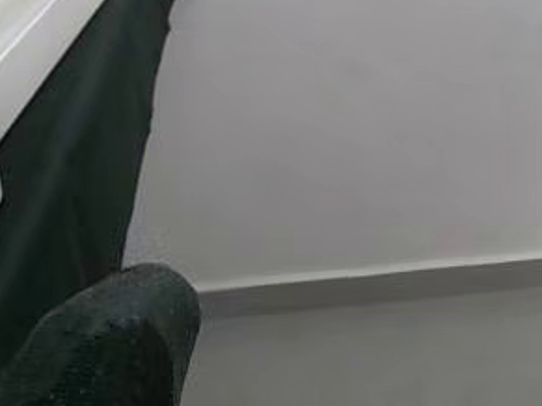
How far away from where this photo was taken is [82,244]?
40.8 centimetres

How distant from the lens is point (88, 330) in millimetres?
78

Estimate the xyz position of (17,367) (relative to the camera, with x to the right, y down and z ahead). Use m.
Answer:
(-0.024, 0.016, 0.074)

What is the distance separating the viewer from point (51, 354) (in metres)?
0.075

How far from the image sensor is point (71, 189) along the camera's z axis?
40.5cm

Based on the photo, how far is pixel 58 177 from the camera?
39.1 centimetres

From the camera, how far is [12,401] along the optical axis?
0.069m

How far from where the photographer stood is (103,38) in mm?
555

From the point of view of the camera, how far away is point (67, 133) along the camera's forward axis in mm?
423

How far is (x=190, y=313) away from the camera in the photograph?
104 mm
